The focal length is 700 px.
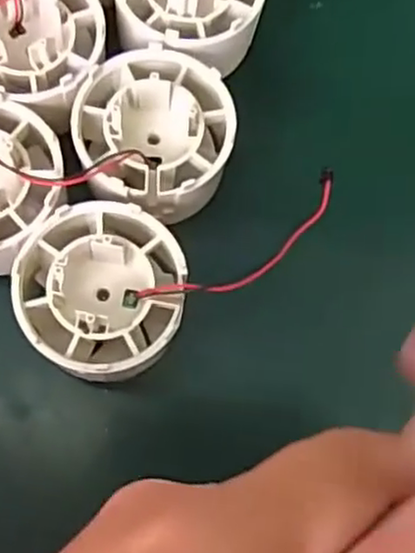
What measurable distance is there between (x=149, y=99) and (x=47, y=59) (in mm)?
36

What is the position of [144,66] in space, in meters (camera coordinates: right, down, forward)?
(-0.021, -0.070, 0.230)

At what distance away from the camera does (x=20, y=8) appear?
23.4 centimetres

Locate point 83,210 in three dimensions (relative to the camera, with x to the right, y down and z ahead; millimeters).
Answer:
(-38, -20, 211)

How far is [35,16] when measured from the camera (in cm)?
23.9

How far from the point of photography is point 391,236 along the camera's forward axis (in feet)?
1.025

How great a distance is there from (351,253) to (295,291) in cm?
3.1

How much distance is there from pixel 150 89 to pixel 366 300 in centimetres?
13.6

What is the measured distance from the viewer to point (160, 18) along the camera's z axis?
0.774ft

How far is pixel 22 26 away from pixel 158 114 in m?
0.059

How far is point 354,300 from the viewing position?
308 millimetres

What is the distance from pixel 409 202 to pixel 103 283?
0.512 feet

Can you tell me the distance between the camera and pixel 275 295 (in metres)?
0.300

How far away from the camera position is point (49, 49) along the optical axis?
224 mm

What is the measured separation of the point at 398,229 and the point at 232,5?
12.7 centimetres

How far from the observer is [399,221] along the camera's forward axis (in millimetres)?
313

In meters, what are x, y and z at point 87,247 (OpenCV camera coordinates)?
(-0.037, -0.009, 0.215)

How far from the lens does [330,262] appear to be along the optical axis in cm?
30.8
